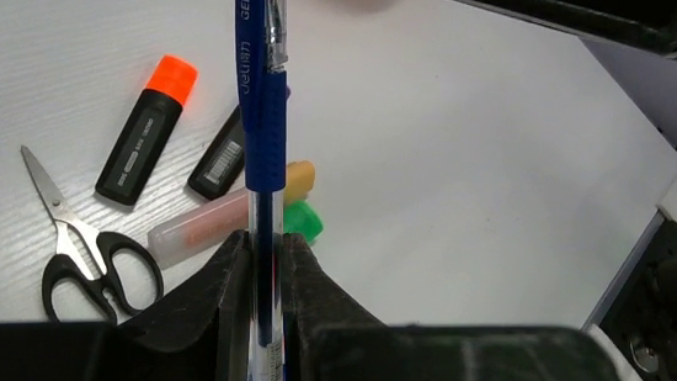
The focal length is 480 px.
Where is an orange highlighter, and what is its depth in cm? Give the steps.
Pixel: (153, 118)
Endpoints: (127, 120), (167, 140)
Size in pixels = sqrt((167 - 127)**2 + (140 - 120)**2) = 45 px
Actual size ~ 2.6 cm
Depth = focal length * actual size / size in pixels = 480 * 2.6 / 45 = 27.7 cm
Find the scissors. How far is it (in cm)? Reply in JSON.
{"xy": [65, 266], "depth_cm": 24.5}
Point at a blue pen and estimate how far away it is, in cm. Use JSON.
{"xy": [260, 20], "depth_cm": 11.0}
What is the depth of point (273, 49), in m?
0.115
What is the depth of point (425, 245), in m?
0.353
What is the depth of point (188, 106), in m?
0.322
